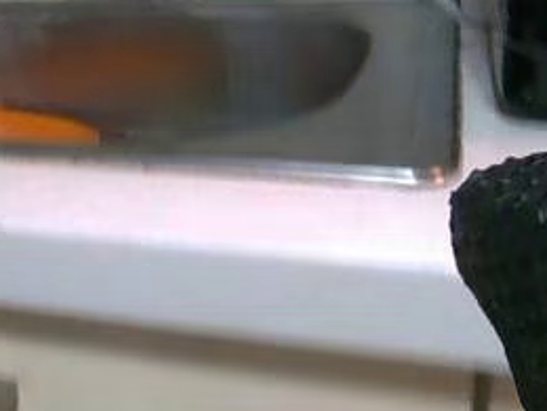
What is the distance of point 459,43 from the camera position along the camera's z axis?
1.771 feet

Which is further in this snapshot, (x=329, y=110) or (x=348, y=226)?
(x=329, y=110)

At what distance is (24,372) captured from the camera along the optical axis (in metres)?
0.336

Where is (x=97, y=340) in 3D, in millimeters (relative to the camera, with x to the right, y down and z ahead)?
(-67, 51, 321)

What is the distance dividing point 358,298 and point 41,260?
0.365ft

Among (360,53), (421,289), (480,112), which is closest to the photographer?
(421,289)

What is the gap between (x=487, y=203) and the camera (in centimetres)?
10.3

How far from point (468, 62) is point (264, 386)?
0.864 ft

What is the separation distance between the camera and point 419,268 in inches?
10.88

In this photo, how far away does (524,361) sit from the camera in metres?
0.097

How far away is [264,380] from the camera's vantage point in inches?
12.42

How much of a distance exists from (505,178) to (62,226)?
0.721 ft

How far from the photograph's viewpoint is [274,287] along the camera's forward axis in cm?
28.7

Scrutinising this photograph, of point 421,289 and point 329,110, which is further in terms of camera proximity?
point 329,110

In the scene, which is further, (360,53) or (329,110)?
(360,53)

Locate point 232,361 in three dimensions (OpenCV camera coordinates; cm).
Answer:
(-1.6, 5.6, 31.4)

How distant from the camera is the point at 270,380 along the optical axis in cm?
31.5

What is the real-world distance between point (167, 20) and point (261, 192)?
430 mm

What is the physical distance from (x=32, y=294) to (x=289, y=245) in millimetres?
96

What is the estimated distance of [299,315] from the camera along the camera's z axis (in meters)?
0.288

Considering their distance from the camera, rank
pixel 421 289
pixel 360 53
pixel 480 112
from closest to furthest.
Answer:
pixel 421 289 → pixel 480 112 → pixel 360 53

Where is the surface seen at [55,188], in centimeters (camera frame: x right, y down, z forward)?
(-8.7, -0.6, 32.8)
